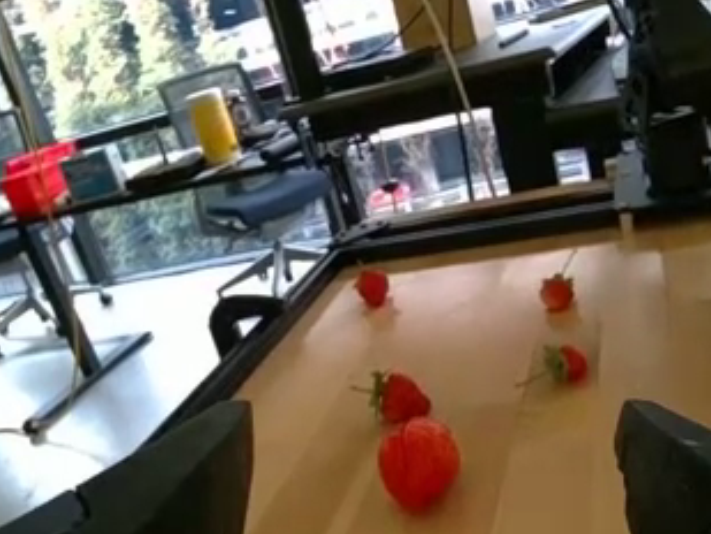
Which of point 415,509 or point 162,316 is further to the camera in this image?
point 162,316

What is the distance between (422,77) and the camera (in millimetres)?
1122

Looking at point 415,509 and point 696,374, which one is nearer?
point 415,509

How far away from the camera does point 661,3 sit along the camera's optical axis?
2.076 ft

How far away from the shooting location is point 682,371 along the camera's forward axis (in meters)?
0.459

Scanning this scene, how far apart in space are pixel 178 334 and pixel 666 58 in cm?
265.2

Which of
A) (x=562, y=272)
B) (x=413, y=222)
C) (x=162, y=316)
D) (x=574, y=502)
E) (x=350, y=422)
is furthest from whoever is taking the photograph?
(x=162, y=316)

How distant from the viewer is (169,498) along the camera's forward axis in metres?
0.074

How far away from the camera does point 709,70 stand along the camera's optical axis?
2.108 ft

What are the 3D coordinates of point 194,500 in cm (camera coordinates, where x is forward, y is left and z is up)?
(8.0, 1.7, -2.5)

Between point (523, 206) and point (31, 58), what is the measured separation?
336.9 centimetres

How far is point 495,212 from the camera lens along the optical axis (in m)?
0.842

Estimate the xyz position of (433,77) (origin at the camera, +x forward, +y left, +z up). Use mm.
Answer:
(1110, -116, 278)

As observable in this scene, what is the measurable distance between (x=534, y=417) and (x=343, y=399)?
15.1cm

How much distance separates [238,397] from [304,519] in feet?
0.648

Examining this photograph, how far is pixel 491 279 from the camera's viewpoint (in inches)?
27.41

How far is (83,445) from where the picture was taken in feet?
7.716

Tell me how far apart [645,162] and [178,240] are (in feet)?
10.191

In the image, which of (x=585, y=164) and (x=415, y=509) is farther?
(x=585, y=164)

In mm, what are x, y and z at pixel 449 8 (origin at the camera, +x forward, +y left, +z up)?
(1259, -158, 430)

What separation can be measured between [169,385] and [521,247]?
6.787ft

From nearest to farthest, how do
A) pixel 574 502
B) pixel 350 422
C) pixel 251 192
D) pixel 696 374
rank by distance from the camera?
pixel 574 502
pixel 696 374
pixel 350 422
pixel 251 192

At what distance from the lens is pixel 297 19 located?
1.218m
